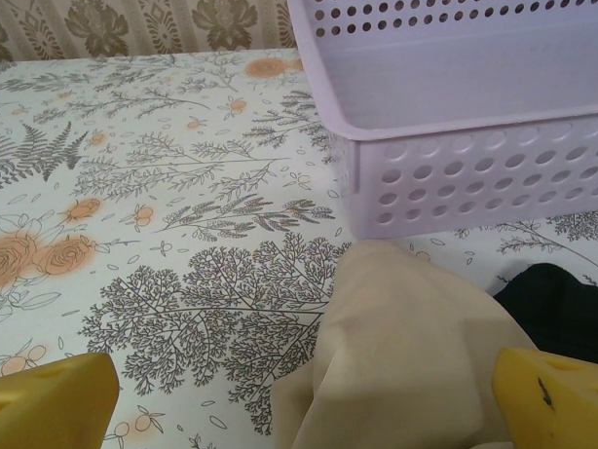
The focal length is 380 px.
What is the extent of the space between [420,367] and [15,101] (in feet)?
1.402

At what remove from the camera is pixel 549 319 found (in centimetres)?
15.8

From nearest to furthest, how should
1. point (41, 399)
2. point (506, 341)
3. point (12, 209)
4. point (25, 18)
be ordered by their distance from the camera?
point (41, 399), point (506, 341), point (12, 209), point (25, 18)

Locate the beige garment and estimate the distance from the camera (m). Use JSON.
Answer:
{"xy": [404, 352], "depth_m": 0.104}

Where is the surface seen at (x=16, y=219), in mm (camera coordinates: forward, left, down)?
(253, 190, -3)

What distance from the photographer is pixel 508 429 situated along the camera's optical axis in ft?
0.290

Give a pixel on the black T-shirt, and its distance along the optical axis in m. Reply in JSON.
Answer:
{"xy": [561, 308], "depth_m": 0.159}

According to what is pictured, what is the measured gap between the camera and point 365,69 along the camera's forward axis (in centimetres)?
33.6

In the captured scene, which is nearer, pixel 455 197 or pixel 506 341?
pixel 506 341

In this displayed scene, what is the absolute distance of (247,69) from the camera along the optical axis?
36.5 centimetres

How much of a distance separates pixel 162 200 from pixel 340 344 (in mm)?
190

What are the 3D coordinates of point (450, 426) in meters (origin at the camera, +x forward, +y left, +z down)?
(0.094, -0.038, 0.050)

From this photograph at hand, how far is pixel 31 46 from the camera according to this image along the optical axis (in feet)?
1.405

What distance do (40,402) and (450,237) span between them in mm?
201

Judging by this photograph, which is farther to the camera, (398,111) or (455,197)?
(398,111)

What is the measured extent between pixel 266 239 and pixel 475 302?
129 mm

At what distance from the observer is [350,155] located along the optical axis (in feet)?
0.538

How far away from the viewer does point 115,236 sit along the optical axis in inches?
9.31

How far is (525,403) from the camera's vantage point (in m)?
0.082
